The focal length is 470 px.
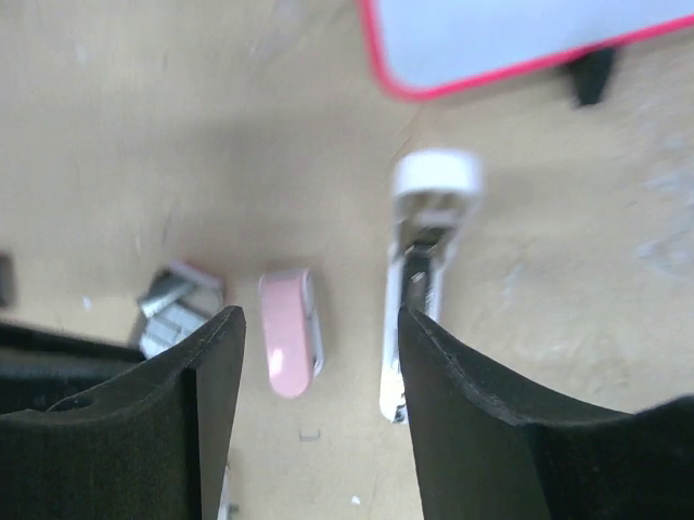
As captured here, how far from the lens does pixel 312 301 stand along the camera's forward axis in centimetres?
27.2

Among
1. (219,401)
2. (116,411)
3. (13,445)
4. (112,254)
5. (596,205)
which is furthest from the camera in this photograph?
(112,254)

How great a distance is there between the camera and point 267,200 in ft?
0.900

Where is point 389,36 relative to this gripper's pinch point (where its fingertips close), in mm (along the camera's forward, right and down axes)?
(53, 27, -113)

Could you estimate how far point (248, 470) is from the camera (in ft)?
0.968

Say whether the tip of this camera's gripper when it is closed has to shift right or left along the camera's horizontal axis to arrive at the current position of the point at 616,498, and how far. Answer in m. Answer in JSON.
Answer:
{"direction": "right", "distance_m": 0.034}

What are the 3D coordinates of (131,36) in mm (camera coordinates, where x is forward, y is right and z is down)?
(270, -126, -131)

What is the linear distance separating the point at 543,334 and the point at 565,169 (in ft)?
0.300

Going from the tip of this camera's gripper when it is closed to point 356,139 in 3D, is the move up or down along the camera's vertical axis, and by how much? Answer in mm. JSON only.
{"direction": "up", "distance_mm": 85}

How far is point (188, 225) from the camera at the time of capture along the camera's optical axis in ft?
0.920

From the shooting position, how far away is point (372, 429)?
28.4cm

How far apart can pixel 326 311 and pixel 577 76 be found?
0.582 ft

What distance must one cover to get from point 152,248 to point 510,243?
0.211 meters

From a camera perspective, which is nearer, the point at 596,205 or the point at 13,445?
the point at 13,445

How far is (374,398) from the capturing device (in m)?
0.282

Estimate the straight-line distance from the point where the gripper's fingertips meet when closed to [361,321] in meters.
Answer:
0.131

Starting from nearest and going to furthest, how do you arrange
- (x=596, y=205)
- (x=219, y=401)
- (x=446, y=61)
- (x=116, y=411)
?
(x=116, y=411) < (x=219, y=401) < (x=446, y=61) < (x=596, y=205)

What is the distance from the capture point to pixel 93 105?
0.909ft

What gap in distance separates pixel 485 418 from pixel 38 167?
1.028 feet

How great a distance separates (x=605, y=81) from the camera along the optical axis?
0.226 m

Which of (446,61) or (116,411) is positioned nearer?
(116,411)

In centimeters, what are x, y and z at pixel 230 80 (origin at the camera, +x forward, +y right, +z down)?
(26.8, -6.7, -10.3)

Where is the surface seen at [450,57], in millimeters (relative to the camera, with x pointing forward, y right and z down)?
(215, 46, -91)

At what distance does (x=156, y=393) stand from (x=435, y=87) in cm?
19.6

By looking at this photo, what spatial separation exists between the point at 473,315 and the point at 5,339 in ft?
0.731

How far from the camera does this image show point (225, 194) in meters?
0.276

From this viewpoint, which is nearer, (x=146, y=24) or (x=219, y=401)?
(x=219, y=401)
